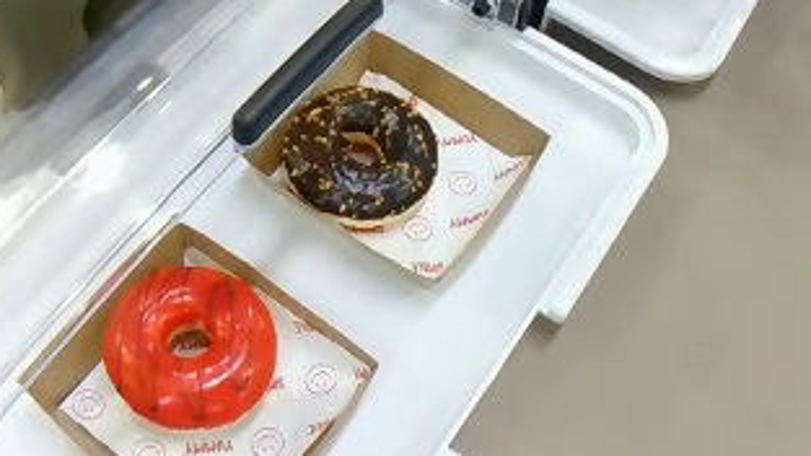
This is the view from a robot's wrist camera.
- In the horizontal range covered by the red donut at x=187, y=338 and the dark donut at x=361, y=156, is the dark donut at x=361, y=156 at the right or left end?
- right
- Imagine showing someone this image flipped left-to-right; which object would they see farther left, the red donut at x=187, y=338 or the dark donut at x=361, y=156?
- the dark donut
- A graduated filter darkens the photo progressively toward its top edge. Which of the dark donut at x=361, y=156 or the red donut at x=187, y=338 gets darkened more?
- the dark donut
